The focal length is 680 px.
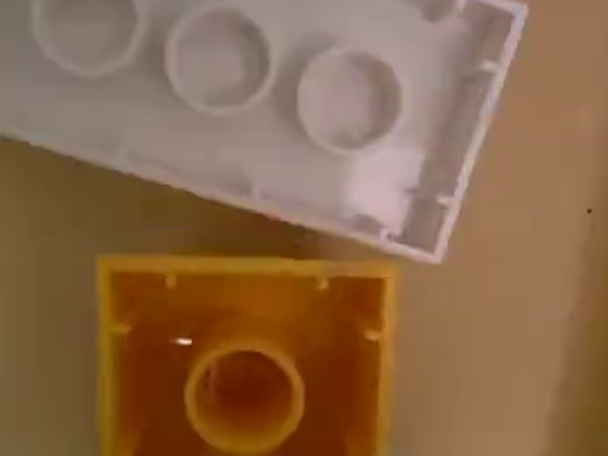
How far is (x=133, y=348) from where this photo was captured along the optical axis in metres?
0.079

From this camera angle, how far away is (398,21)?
3.20 inches

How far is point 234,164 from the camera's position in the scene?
0.273 feet

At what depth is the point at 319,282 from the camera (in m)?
0.078

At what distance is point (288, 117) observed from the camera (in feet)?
0.271

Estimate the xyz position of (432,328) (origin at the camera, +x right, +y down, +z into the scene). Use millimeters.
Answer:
(18, 15, 100)

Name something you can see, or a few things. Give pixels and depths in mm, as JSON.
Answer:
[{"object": "upturned white block", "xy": [216, 65], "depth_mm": 80}]

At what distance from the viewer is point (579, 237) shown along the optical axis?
0.327ft

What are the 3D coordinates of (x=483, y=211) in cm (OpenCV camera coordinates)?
(2.5, -0.2, 9.8)

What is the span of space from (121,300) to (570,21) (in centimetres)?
6.9

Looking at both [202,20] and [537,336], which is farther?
[537,336]

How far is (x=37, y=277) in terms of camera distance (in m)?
0.094

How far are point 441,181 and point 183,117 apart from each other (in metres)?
0.033

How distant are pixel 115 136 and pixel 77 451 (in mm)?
49

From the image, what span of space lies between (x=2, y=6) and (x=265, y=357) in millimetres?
52

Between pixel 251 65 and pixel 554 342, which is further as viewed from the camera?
pixel 554 342

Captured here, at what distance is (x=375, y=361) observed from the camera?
0.077 m
